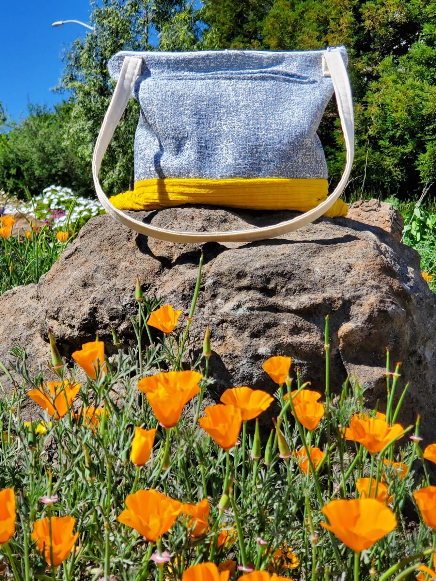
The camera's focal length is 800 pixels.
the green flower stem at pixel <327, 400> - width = 0.003 meters
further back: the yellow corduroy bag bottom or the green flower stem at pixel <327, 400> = the yellow corduroy bag bottom
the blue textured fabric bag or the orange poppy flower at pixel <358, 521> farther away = the blue textured fabric bag
